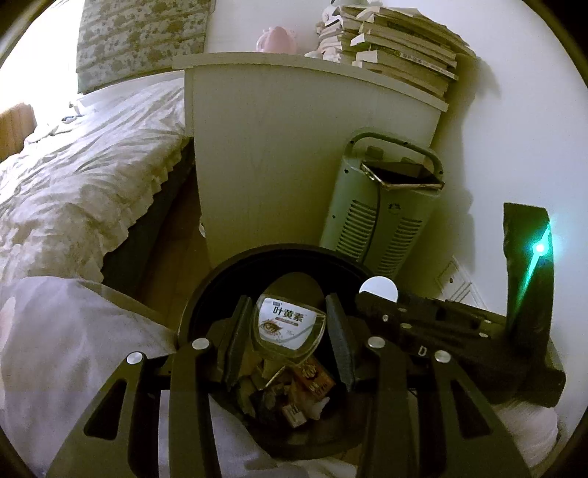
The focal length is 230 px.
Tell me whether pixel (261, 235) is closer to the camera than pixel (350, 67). no
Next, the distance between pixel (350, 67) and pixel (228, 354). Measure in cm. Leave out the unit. 47.4
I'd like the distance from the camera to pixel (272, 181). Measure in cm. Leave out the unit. 50.3
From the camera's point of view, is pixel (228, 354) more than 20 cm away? no
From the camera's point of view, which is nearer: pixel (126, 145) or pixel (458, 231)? pixel (458, 231)
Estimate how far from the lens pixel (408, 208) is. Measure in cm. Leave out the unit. 35.6
